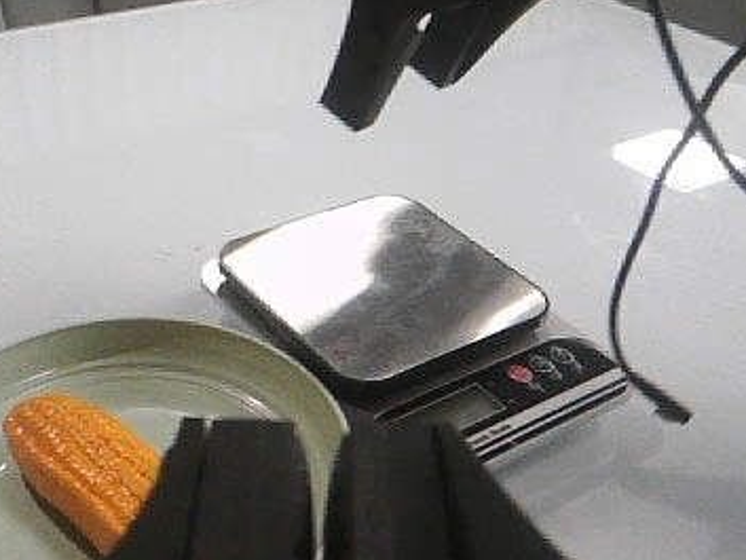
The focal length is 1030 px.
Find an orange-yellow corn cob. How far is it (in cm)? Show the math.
Location: (85, 463)
Edges: (45, 498), (115, 419)
Span in pixels = √((115 - 45)² + (498 - 419)²) = 106 px
Real span ≈ 4.1 cm
Distance from the camera = focal length × real span / span in pixels = 1030 × 4.1 / 106 = 39.8 cm
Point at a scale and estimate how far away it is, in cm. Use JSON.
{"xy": [415, 326], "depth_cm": 51.4}
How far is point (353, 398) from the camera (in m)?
0.48
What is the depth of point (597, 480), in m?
0.48
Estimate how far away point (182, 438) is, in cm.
10.7
